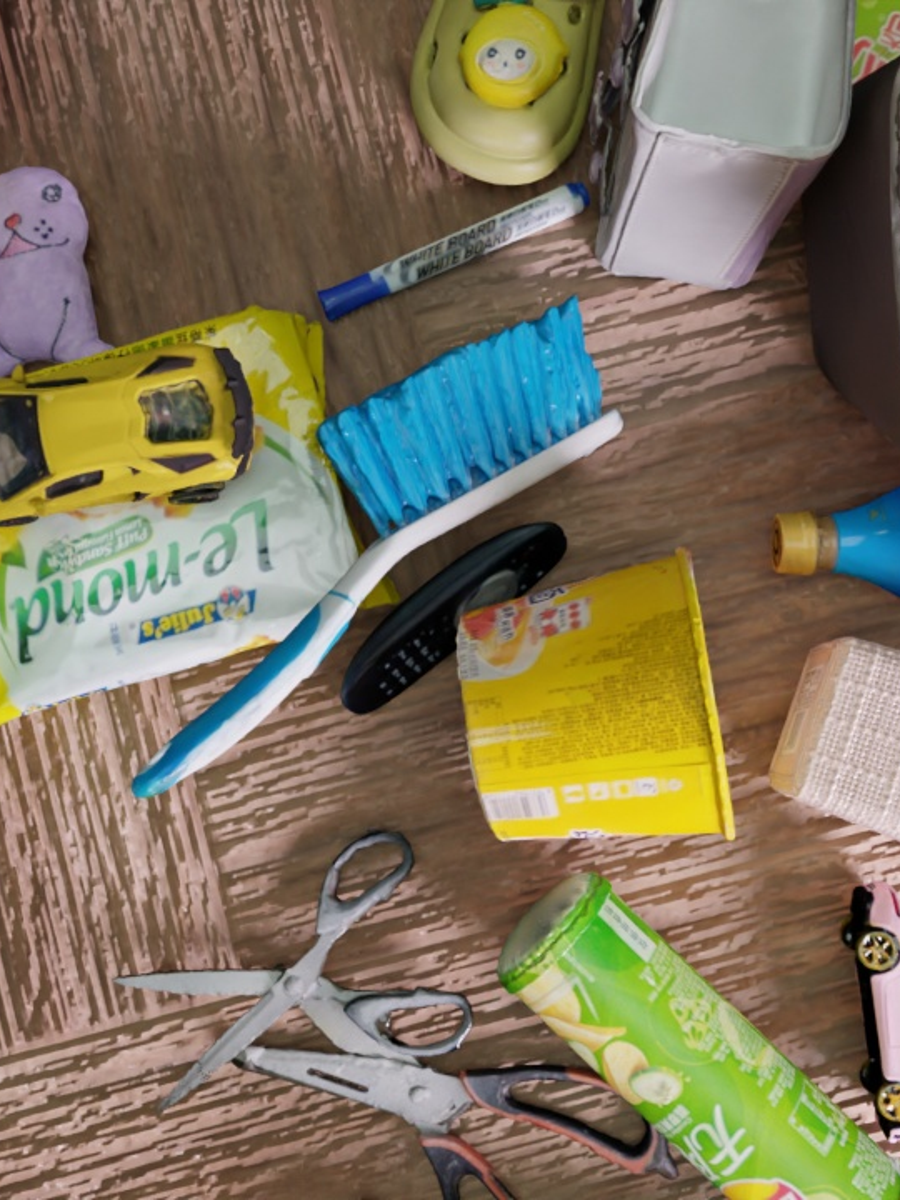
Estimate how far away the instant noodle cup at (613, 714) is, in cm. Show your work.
Opposite edges: (680, 550), (679, 836)
Actual size across the view ≈ 13.2 cm
Size in the image = √((680 − 679)² + (836 − 550)²) = 286 px
Focal length ≈ 1530 px
Distance = focal length × actual size / size in the image = 1530 × 13.2 / 286 = 70.6 cm
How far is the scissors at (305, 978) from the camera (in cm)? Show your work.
Opposite edges: (158, 1108), (464, 995)
Actual size across the view ≈ 15.9 cm
Size in the image = √((464 − 158)² + (1108 − 995)²) = 326 px
Distance = focal length × actual size / size in the image = 1530 × 15.9 / 326 = 74.6 cm
